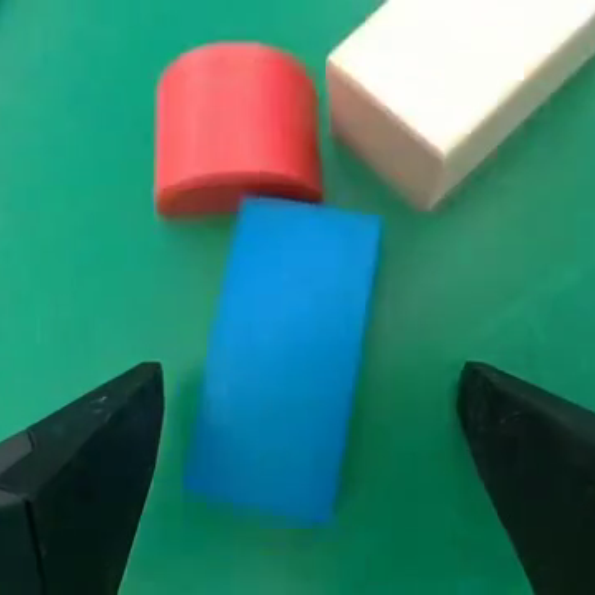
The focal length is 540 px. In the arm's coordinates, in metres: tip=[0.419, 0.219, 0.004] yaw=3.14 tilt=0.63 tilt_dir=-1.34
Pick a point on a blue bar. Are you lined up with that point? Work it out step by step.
Blue bar: pixel (285, 357)
Spot straight below the gripper: (313, 395)
Offset right in the picture: about -0.003 m
Offset up in the picture: about 0.005 m
Picture right, in the arm's axes = (cos(yaw), sin(yaw)) = (cos(3.14), sin(3.14)) = (-1.000, 0.002)
Picture up, in the arm's axes = (-sin(yaw), cos(yaw)) = (-0.002, -1.000)
Move = offset right * picture right + offset up * picture up = -0.003 * (-1.000, 0.002) + 0.005 * (-0.002, -1.000) = (0.003, -0.005) m
Target = tip + move = (0.419, 0.219) + (0.003, -0.005) = (0.422, 0.214) m
Length of the move = sqrt(0.003^2 + (-0.005)^2) = 0.006 m
Lined up (within 0.02 m)? 0.006 < 0.02, so yes
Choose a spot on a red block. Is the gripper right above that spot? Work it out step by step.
Red block: pixel (238, 128)
Spot straight below the gripper: (313, 395)
Offset right in the picture: about -0.011 m
Offset up in the picture: about 0.050 m
Picture right, in the arm's axes = (cos(yaw), sin(yaw)) = (cos(3.14), sin(3.14)) = (-1.000, 0.002)
Picture up, in the arm's axes = (-sin(yaw), cos(yaw)) = (-0.002, -1.000)
Move = offset right * picture right + offset up * picture up = -0.011 * (-1.000, 0.002) + 0.050 * (-0.002, -1.000) = (0.011, -0.050) m
Target = tip + move = (0.419, 0.219) + (0.011, -0.050) = (0.430, 0.169) m
Length of the move = sqrt(0.011^2 + (-0.050)^2) = 0.051 m
Lined up (within 0.02 m)? 0.051 >= 0.02, so no
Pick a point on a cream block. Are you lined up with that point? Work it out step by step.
Cream block: pixel (476, 75)
Spot straight below the gripper: (313, 395)
Offset right in the picture: about 0.032 m
Offset up in the picture: about 0.050 m
Picture right, in the arm's axes = (cos(yaw), sin(yaw)) = (cos(3.14), sin(3.14)) = (-1.000, 0.002)
Picture up, in the arm's axes = (-sin(yaw), cos(yaw)) = (-0.002, -1.000)
Move = offset right * picture right + offset up * picture up = 0.032 * (-1.000, 0.002) + 0.050 * (-0.002, -1.000) = (-0.032, -0.050) m
Target = tip + move = (0.419, 0.219) + (-0.032, -0.050) = (0.387, 0.169) m
Length of the move = sqrt((-0.032)^2 + (-0.050)^2) = 0.059 m
Lined up (within 0.02 m)? 0.059 >= 0.02, so no
